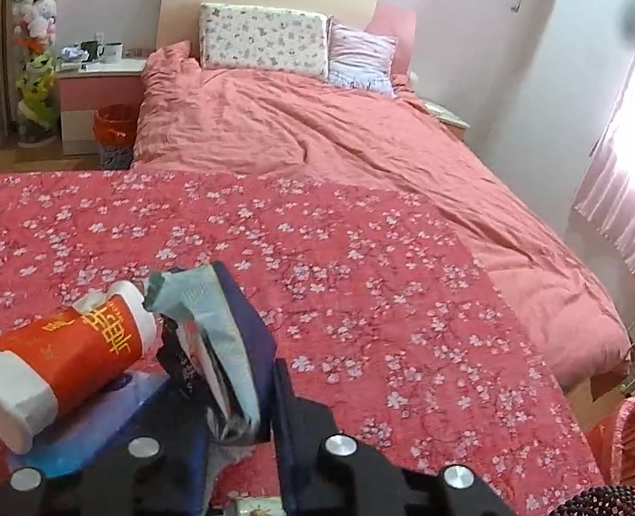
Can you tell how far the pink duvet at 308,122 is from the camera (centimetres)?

About 131.3 cm.

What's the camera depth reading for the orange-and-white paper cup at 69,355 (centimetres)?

About 10.8 cm.

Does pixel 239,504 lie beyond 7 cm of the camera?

Yes.

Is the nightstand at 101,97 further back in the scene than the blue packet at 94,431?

Yes.

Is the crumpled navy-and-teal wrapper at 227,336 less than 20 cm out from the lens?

Yes.

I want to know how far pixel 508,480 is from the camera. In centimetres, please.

About 18.8 cm.

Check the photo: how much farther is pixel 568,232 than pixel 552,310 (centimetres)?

About 146.5 cm.

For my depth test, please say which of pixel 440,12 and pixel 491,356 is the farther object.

Pixel 440,12.

